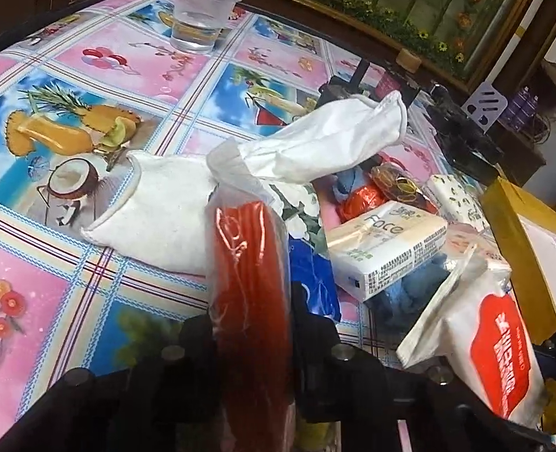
Operator: Is pixel x=266, y=365 or the white crumpled cloth seen at x=328, y=143 the nearer one?
Robot: pixel x=266, y=365
Operator: Is the blue towel seen at x=406, y=300 or pixel x=231, y=330 the nearer one?
Robot: pixel x=231, y=330
Operator: Is the white cloth pouch seen at x=160, y=221 or pixel x=373, y=395 the nearer one?
Robot: pixel x=373, y=395
Operator: Is pixel x=35, y=398 or the white facial tissue pack seen at x=389, y=249 the nearer one?
Robot: pixel x=35, y=398
